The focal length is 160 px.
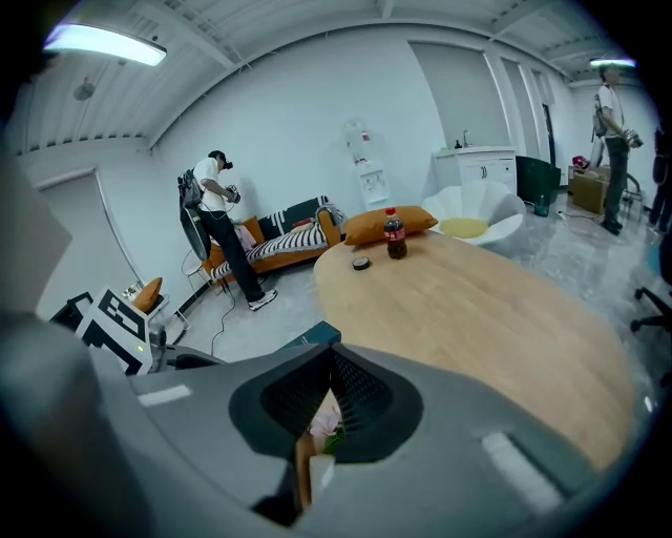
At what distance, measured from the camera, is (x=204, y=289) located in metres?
2.156

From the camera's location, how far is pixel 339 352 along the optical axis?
3.55 inches

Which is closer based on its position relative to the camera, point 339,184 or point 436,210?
point 436,210

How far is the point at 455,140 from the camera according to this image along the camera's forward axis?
52.51 inches

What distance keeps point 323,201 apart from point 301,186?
0.319 meters

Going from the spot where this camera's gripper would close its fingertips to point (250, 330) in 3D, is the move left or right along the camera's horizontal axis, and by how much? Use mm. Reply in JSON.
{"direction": "left", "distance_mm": 626}

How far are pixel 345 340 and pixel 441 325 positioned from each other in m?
0.181

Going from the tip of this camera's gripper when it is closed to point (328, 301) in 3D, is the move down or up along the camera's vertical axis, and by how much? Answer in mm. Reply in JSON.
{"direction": "down", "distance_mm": 38}

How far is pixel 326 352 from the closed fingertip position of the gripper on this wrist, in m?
0.012

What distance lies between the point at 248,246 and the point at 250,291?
67.1cm

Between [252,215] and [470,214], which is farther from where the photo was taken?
[252,215]

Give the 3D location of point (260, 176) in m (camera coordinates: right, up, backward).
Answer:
(-0.882, 1.118, -1.697)

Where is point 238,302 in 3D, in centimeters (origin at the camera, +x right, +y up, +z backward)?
(-101.5, -37.7, -155.2)

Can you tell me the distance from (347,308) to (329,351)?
0.280 meters

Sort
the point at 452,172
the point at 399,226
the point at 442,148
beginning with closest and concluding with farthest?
1. the point at 399,226
2. the point at 452,172
3. the point at 442,148

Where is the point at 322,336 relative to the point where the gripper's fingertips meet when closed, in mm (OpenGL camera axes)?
(-6, -38, -92)

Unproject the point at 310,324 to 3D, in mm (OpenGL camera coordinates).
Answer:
(-143, -361, -969)

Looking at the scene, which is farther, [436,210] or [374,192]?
[374,192]

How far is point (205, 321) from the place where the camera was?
1.447 metres

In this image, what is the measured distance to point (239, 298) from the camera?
1.617m

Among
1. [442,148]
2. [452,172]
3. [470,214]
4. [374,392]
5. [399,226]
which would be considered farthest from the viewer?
[442,148]

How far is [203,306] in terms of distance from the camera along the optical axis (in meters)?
1.769

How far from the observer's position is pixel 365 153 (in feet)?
4.446

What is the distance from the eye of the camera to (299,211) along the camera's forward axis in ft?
6.143

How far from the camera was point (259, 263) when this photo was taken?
1.565m

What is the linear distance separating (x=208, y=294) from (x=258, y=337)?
68.19 inches

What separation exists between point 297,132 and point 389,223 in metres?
1.811
